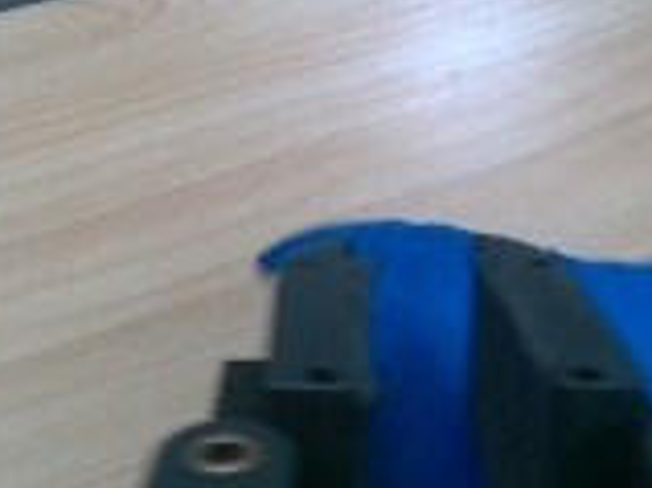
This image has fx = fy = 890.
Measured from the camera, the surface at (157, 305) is 20.9 cm away.
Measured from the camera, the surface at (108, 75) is 26.4 cm away.
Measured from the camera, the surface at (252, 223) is 22.6 cm away.
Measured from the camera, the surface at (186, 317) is 20.6 cm away.
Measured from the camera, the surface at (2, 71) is 26.5 cm away.
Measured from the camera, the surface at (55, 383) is 19.4 cm away.
